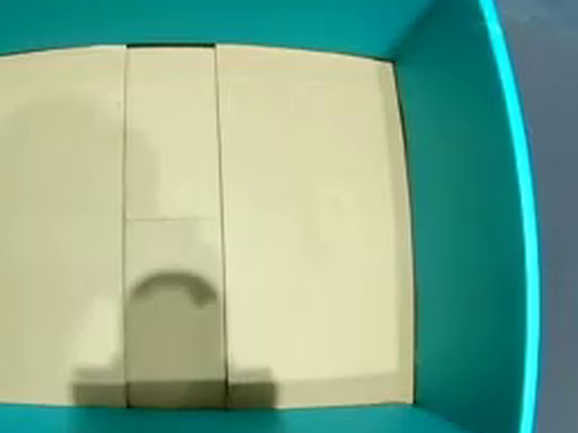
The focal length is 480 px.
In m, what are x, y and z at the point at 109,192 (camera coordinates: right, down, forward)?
(-0.122, -0.019, 0.314)

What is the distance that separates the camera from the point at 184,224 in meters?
0.322

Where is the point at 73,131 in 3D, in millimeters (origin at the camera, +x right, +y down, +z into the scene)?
(-150, -65, 314)

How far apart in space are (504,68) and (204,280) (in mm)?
235

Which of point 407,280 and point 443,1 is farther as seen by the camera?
point 407,280

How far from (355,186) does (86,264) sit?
0.657ft

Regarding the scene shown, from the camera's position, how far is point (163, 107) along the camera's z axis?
1.085ft

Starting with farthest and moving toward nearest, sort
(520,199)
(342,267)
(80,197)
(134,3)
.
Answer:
1. (342,267)
2. (80,197)
3. (134,3)
4. (520,199)

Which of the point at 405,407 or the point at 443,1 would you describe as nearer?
the point at 443,1

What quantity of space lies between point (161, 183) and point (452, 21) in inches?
8.93

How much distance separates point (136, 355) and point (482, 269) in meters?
0.230

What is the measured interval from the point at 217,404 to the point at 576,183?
1.278ft

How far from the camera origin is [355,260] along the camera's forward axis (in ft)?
1.132

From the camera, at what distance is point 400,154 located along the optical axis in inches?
14.41

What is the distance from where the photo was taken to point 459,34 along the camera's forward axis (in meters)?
0.277

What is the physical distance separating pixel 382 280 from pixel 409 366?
0.225ft

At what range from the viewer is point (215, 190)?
1.083 ft

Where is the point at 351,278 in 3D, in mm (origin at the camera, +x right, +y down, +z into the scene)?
(45, 44, 342)

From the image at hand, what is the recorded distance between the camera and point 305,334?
0.329m

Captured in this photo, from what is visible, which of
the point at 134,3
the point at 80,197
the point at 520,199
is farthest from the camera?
the point at 80,197

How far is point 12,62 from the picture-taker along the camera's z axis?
1.021 feet

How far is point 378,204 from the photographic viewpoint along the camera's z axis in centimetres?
35.5
